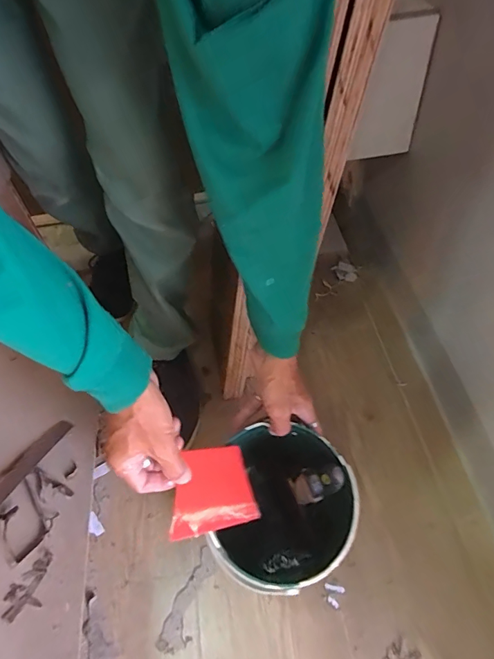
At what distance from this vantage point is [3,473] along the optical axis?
0.760 m

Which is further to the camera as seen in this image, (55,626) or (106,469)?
(106,469)

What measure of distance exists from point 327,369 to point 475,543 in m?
0.368

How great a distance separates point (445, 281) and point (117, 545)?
0.678m

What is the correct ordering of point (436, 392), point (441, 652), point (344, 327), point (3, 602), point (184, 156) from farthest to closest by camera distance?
point (344, 327), point (436, 392), point (3, 602), point (441, 652), point (184, 156)

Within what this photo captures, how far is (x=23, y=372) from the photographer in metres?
0.885

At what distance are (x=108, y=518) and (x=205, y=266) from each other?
18.29 inches

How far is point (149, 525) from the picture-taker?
0.696 metres

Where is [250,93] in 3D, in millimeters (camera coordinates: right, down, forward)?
(2, -138, 255)

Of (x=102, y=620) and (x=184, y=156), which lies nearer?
(x=184, y=156)

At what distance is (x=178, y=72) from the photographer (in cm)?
28.7

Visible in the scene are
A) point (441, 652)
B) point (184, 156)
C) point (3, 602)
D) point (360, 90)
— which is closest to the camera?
point (360, 90)

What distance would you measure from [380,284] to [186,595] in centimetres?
71.4

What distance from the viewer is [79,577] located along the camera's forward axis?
65.7 centimetres

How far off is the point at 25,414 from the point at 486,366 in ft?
2.701

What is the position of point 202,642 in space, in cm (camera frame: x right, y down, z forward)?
(-6.2, 43.1, 59.8)

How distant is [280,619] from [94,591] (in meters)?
0.278

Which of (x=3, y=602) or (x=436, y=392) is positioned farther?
(x=436, y=392)

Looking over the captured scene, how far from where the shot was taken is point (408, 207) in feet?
2.630

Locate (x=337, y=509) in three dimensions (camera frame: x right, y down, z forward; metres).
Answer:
(0.115, 0.230, 0.553)

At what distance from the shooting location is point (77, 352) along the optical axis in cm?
35.2

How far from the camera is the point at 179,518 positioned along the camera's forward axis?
429mm

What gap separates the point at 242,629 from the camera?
606 millimetres
